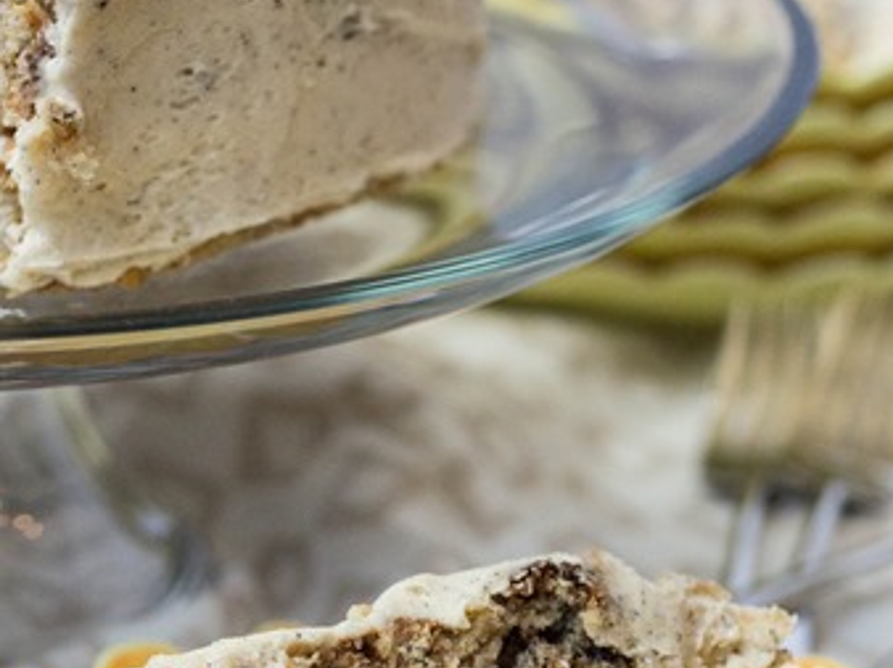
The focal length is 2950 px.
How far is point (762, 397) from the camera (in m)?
0.524
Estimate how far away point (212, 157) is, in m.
0.402
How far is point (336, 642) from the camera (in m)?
0.360
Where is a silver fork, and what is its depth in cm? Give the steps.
Location: (815, 415)
Edge pixels: (725, 582), (878, 299)
Apparent span = √((878 - 725)² + (582 - 299)²) = 322 px
True span ≈ 5.8 cm
Depth = focal length · true span / apparent span = 2950 · 5.8 / 322 = 53.1 cm
